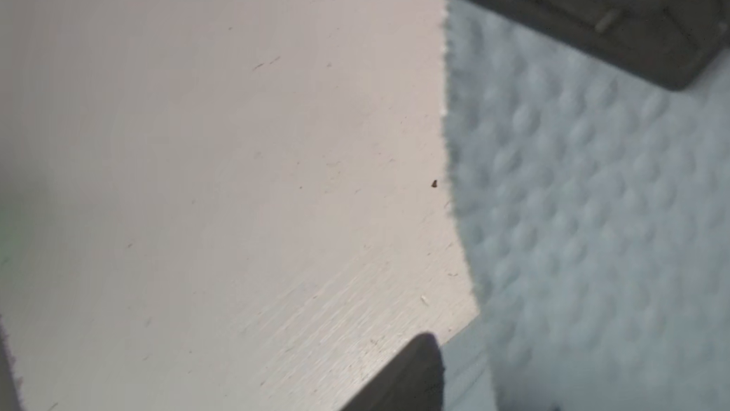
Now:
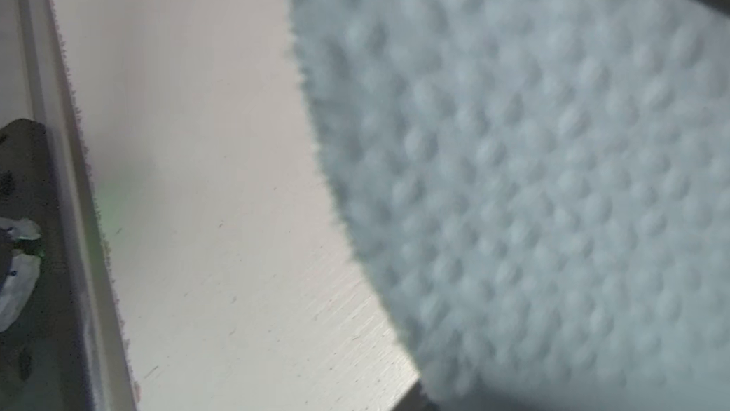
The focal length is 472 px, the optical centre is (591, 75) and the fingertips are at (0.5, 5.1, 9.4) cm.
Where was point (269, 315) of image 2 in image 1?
[189, 335]
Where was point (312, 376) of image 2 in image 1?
[240, 393]
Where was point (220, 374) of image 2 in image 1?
[131, 403]
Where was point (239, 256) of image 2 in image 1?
[151, 276]
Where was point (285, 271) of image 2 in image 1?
[207, 288]
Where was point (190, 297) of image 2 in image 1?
[94, 325]
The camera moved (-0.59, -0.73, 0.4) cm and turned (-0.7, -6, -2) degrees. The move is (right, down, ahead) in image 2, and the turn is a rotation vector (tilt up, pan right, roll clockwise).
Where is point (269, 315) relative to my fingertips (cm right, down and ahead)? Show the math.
In image 1: (189, 335)
Lens distortion: small
With the camera's turn undone = (189, 335) rotated by (0.7, 6, 2) degrees = (262, 296)
Parallax in y = 296 - 315 = -19 px
Pixels from centre = 296 - 75 = 221 px
Depth = (focal length · move down - pixels from centre · move ahead) / parallax = (472 · (-0.73) - 221 · 0.4) / (-19) = (-344.56 - 88.4) / (-19) = -432.96 / (-19) = 22.8 cm
Right of the camera ≈ -15.7 cm
Down from the camera ≈ 10.8 cm
From the fingertips = (right, down, depth) - fingertips = (-15.7, 10.8, 22.8) - (0.5, 5.1, 9.4) = (-16.2, 5.7, 13.4) cm
If I closed now, would that point be between the fingertips? no
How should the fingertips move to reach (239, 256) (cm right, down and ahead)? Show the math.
In image 1: (151, 276)
Lens distortion: small
With the camera's turn undone = (151, 276) rotated by (0.7, 6, 2) degrees = (231, 239)
Parallax in y = 239 - 256 = -17 px
Pixels from centre = 239 - 75 = 164 px
Depth = (focal length · move down - pixels from centre · move ahead) / parallax = (472 · (-0.73) - 164 · 0.4) / (-17) = (-344.56 - 65.6) / (-17) = -410.16 / (-17) = 24.1 cm
Right of the camera ≈ -18.1 cm
Down from the camera ≈ 8.7 cm
From the fingertips = (right, down, depth) - fingertips = (-18.1, 8.7, 24.1) - (0.5, 5.1, 9.4) = (-18.6, 3.6, 14.7) cm
If I closed now, would that point be between the fingertips? no
